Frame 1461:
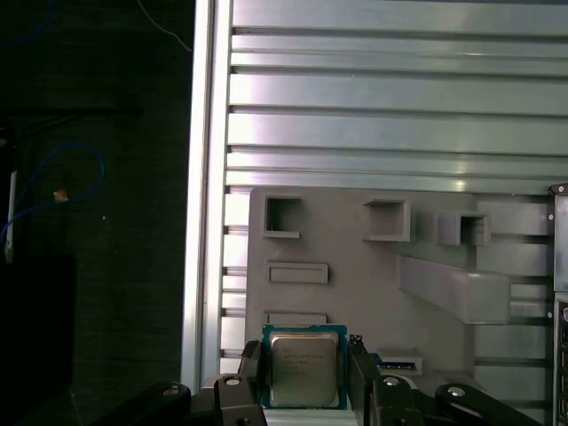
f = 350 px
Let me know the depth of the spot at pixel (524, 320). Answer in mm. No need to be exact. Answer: about 337 mm
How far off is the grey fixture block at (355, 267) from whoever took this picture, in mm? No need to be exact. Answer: about 334 mm
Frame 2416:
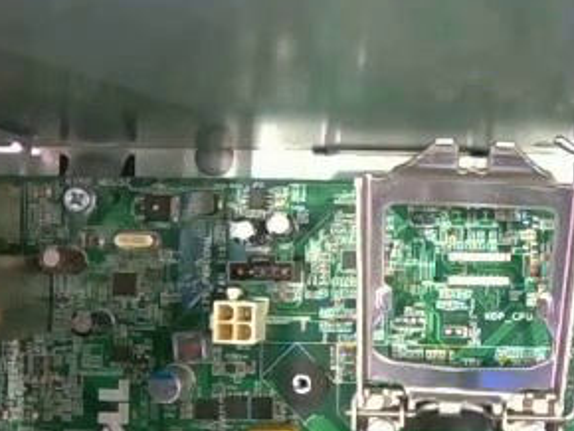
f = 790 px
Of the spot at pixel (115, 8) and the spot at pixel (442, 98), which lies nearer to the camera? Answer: the spot at pixel (115, 8)
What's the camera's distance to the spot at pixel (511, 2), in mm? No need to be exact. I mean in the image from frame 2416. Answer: about 89 mm
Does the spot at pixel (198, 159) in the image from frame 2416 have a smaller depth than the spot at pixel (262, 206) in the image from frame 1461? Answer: yes
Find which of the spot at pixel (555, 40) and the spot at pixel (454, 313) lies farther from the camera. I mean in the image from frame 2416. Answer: the spot at pixel (454, 313)
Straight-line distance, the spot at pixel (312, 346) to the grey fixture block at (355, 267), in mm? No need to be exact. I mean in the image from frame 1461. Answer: about 200 mm
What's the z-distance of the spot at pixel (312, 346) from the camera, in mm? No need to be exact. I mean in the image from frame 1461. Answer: about 142 mm
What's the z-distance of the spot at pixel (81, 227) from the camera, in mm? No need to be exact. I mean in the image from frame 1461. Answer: about 1191 mm
